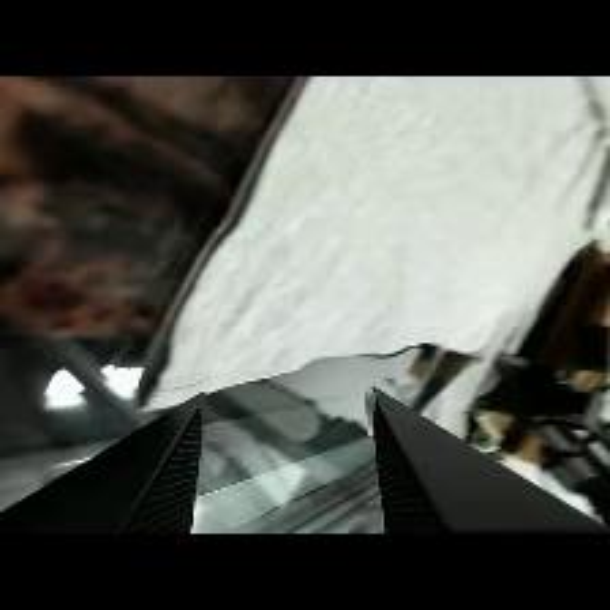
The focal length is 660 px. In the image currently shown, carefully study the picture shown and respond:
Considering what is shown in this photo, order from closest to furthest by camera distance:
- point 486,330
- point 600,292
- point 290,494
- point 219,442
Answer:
point 219,442 → point 290,494 → point 486,330 → point 600,292

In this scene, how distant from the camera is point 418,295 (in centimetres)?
37.4

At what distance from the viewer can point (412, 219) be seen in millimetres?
301

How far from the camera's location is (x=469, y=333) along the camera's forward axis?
20.70 inches

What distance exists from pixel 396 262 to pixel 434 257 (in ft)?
0.143

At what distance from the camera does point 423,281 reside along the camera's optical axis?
36.5cm

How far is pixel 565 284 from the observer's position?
835 millimetres

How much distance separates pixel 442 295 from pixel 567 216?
0.189 metres

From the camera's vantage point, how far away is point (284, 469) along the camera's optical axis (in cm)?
38.1

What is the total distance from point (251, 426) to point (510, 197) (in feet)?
0.681

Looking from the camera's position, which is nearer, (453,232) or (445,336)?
(453,232)

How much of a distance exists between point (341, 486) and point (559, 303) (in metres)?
0.485

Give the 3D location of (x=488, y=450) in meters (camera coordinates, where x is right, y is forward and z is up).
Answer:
(0.302, 0.965, -0.200)

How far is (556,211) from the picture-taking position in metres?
0.491

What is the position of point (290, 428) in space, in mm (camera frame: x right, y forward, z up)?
(3, 357, -62)

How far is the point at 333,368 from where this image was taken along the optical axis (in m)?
0.352

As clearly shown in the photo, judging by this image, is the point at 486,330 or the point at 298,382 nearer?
the point at 298,382

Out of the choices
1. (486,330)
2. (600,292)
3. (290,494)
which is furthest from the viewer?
(600,292)

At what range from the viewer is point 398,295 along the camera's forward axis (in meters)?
0.351

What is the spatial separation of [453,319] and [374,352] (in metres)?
0.106

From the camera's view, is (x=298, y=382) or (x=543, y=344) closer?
(x=298, y=382)

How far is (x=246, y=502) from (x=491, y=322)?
0.301 meters

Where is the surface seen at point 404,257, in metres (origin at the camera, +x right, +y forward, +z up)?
(0.059, 0.322, 0.029)
